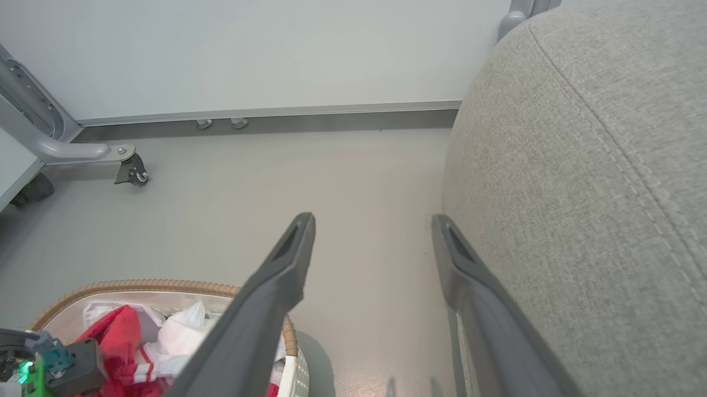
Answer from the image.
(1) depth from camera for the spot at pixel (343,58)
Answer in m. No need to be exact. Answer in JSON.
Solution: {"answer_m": 0.52}
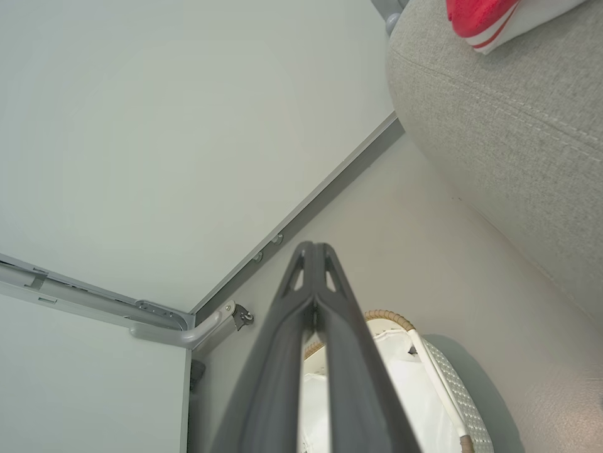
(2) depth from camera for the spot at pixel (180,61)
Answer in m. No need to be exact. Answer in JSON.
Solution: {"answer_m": 0.55}
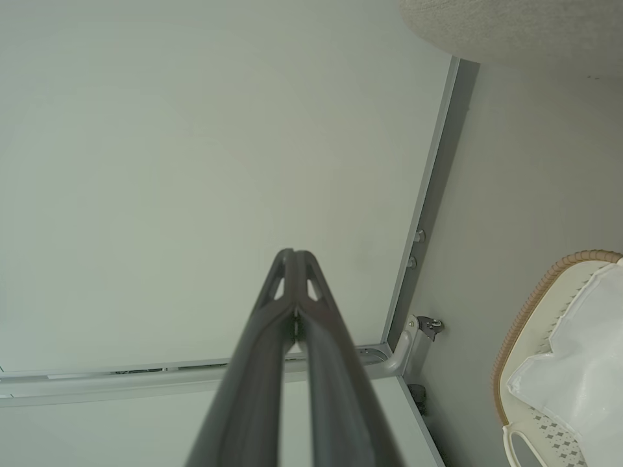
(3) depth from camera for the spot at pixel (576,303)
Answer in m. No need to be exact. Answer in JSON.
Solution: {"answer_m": 0.39}
